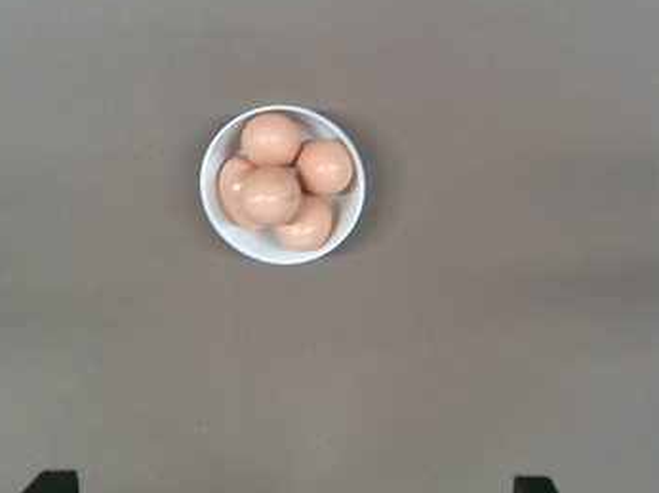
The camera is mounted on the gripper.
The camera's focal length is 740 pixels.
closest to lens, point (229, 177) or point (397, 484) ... point (229, 177)
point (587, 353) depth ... 618 mm
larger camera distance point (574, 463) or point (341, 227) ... point (574, 463)
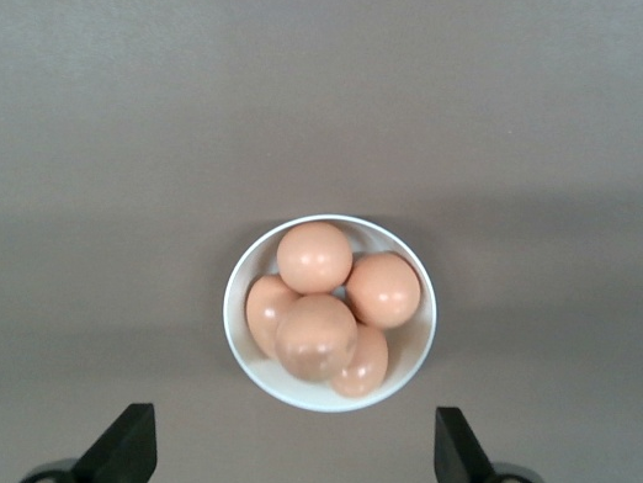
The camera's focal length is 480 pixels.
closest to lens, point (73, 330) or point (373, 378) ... point (373, 378)
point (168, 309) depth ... 315 mm
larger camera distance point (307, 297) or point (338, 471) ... point (338, 471)
